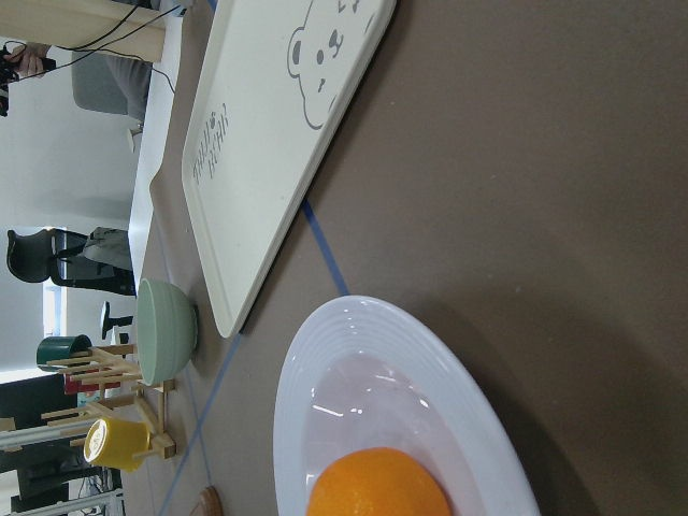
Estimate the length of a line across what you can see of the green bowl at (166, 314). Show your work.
Real size ~ 11.8 cm
Edge pixels: (166, 282), (166, 378)
Apparent size = 378 - 282 = 96 px
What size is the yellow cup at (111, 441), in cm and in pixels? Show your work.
Real size ~ 9.4 cm
Edge pixels: (86, 437), (147, 449)
Apparent size = sqrt((147 - 86)**2 + (449 - 437)**2) = 62 px
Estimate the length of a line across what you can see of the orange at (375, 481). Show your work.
Real size ~ 5.8 cm
Edge pixels: (316, 481), (435, 481)
Apparent size = 435 - 316 = 119 px
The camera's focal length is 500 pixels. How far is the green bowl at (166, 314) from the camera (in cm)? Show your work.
Distance from the camera = focal length * real size / apparent size = 500 * 11.8 / 96 = 61.5 cm
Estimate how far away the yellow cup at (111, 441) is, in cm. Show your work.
Distance from the camera = focal length * real size / apparent size = 500 * 9.4 / 62 = 75.8 cm
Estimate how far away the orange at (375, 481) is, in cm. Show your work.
Distance from the camera = focal length * real size / apparent size = 500 * 5.8 / 119 = 24.4 cm
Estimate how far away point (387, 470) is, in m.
0.23
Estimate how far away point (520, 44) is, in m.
0.20
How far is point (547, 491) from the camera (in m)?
0.20
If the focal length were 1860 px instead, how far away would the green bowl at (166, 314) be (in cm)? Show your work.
Distance from the camera = focal length * real size / apparent size = 1860 * 11.8 / 96 = 228.6 cm
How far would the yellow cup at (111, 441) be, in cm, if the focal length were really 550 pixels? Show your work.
Distance from the camera = focal length * real size / apparent size = 550 * 9.4 / 62 = 83.4 cm
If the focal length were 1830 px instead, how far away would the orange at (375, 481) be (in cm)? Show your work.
Distance from the camera = focal length * real size / apparent size = 1830 * 5.8 / 119 = 89.2 cm
